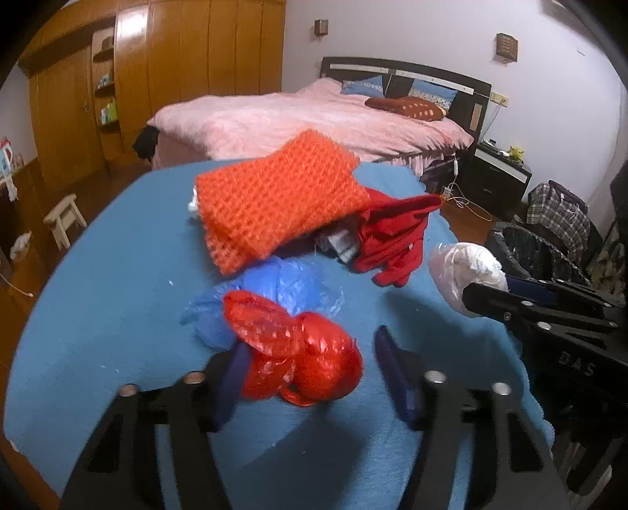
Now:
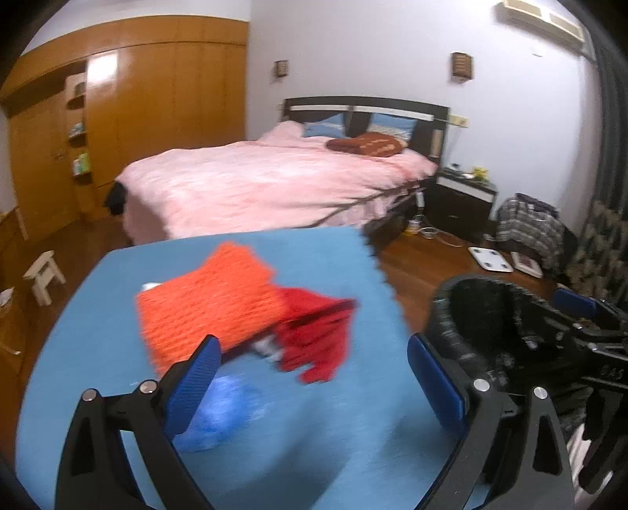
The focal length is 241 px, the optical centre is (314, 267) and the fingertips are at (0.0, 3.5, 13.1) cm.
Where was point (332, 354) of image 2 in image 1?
[410, 256]
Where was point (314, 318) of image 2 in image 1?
[396, 212]
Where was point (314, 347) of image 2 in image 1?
[394, 244]
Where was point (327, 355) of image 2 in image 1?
[404, 257]
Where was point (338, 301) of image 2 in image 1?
[425, 196]
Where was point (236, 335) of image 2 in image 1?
[318, 214]
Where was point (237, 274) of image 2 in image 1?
[322, 155]
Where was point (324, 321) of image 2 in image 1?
[408, 215]
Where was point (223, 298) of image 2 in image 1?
[307, 174]
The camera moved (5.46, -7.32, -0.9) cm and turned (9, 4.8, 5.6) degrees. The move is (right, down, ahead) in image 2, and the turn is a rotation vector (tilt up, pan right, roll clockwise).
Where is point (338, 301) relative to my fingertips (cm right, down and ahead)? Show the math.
In image 1: (425, 196)
Lens distortion: too large to triangulate
Depth ≈ 21.9 cm
Right of the camera = (x - centre x) · depth / focal length = (338 - 314) · 21.9 / 241 = 2.2 cm
Down from the camera = (y - centre y) · depth / focal length = (301 - 267) · 21.9 / 241 = 3.1 cm
From the fingertips = (right, down, depth) - fingertips = (2.2, 3.1, 21.9) - (0.0, 3.5, 13.1) = (2.2, -0.4, 8.8) cm
Between the fingers? no
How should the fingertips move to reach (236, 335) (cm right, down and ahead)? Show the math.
In image 1: (318, 214)
Lens distortion: small
Corrected for the turn = (318, 214) rotated by (-9, -4.8, -5.6) degrees = (295, 253)
Parallax in y = 253 - 335 = -82 px
Pixels from centre = 253 - 267 = -14 px
Depth = (focal length · move down - pixels from centre · move ahead) / parallax = (241 · (-7.32) - (-14) · (-0.9)) / (-82) = (-1764.12 - 12.6) / (-82) = -1776.72 / (-82) = 21.7 cm
Right of the camera ≈ -7.5 cm
Down from the camera ≈ 6.5 cm
From the fingertips = (right, down, depth) - fingertips = (-7.5, 6.5, 21.7) - (0.0, 3.5, 13.1) = (-7.5, 3.0, 8.6) cm
Between the fingers? no
